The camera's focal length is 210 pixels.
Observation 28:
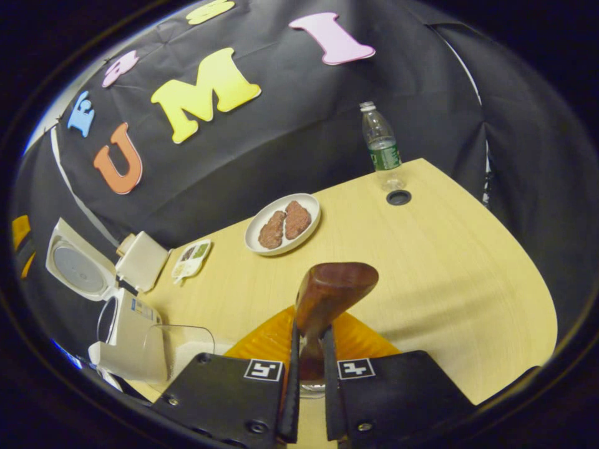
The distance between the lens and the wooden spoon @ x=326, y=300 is 7.6cm.
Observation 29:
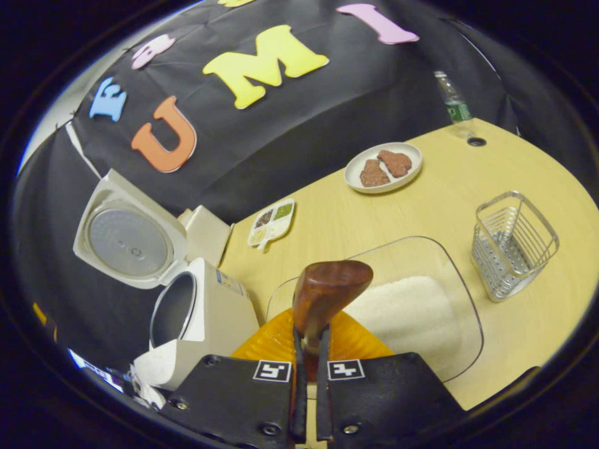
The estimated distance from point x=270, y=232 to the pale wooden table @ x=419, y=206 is 37.0cm.
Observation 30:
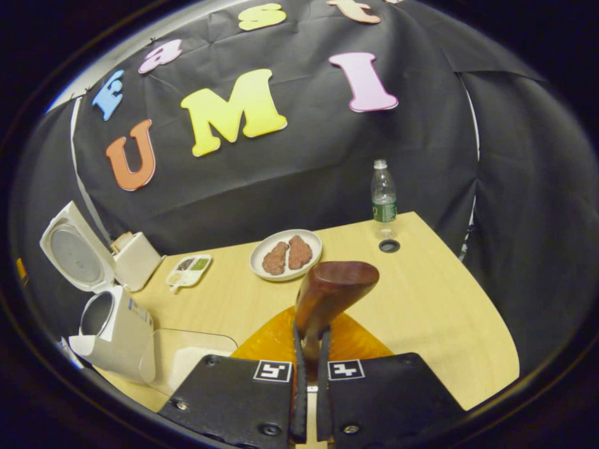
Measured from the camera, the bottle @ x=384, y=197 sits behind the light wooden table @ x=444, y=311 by 18.2cm.
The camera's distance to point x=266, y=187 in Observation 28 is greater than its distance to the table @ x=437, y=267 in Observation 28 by 40.6cm.
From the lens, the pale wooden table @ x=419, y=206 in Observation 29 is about 31.3cm away.
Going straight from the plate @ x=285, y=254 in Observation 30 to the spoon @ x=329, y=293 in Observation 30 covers 45.1cm.
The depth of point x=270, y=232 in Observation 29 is 52.9cm.
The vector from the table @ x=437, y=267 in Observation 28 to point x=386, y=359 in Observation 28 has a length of 21.4cm.
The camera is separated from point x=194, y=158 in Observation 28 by 56.6cm.
